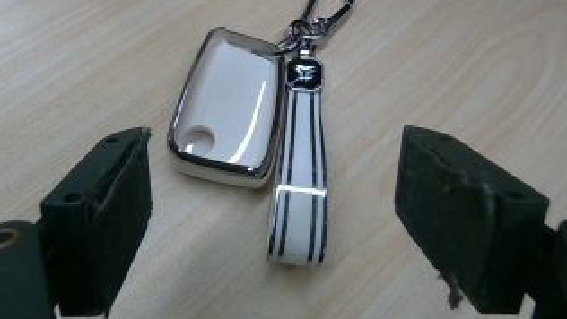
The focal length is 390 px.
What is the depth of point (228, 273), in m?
0.134
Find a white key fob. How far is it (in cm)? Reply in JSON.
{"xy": [223, 129], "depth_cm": 15.0}
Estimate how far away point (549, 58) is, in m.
0.188
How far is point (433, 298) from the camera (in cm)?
13.1
